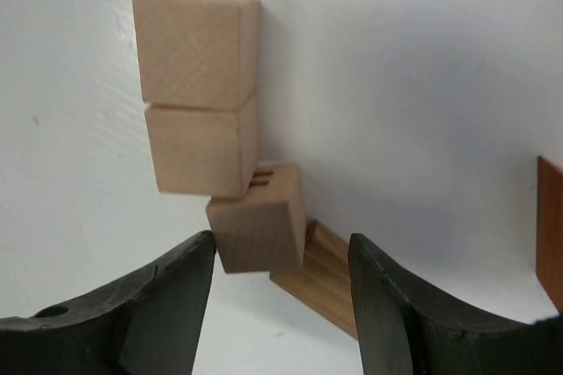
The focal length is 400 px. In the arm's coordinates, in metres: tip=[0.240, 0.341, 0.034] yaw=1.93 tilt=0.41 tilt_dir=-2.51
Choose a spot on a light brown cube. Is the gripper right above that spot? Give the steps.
Light brown cube: pixel (260, 228)
Where the gripper would land: (279, 242)
Error right in the picture ≈ -0.006 m
Error up in the picture ≈ 0.010 m
Picture right, in the arm's axes = (cos(yaw), sin(yaw)) = (cos(1.93), sin(1.93)) = (-0.352, 0.936)
Picture up, in the arm's axes = (-sin(yaw), cos(yaw)) = (-0.936, -0.352)
Move = error right × picture right + error up × picture up = -0.006 × (-0.352, 0.936) + 0.010 × (-0.936, -0.352) = (-0.007, -0.009) m
Goal = tip + move = (0.240, 0.341) + (-0.007, -0.009) = (0.233, 0.332) m
Distance to move = √((-0.007)² + (-0.009)²) = 0.011 m
Lined up (within 0.02 m)? 0.011 < 0.02, so yes
